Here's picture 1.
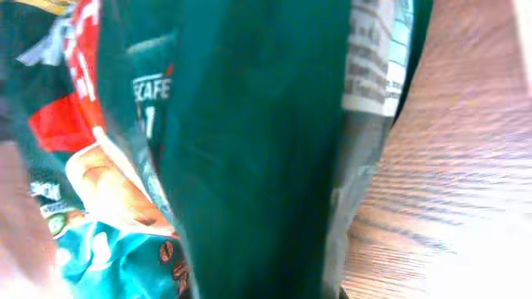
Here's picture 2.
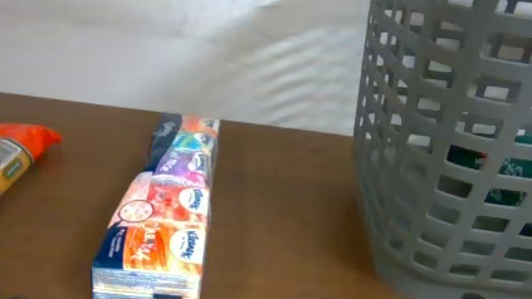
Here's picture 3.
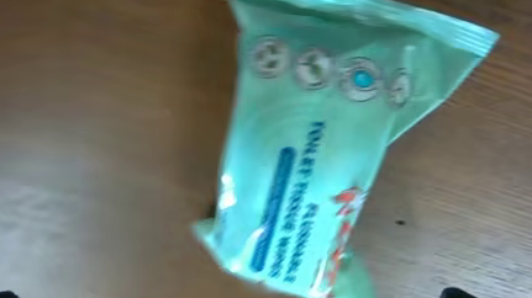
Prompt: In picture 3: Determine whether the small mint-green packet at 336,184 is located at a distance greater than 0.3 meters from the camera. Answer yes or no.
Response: No.

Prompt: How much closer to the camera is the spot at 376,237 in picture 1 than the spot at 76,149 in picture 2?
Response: 0.366 meters.

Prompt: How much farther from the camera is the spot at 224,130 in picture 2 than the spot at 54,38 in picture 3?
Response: 0.433 meters.

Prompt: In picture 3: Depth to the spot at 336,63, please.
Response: 0.130 meters.

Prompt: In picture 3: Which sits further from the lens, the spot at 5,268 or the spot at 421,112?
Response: The spot at 5,268.

